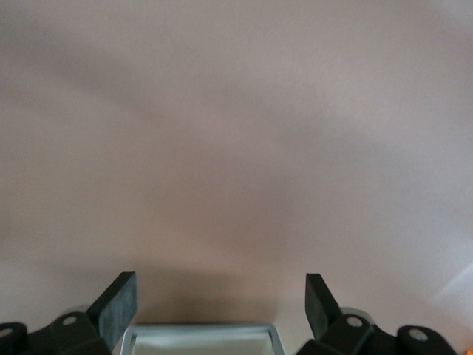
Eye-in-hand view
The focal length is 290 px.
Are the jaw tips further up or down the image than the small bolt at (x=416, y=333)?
up
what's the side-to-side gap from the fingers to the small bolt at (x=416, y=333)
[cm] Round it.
7 cm right
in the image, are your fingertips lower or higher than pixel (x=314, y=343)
higher
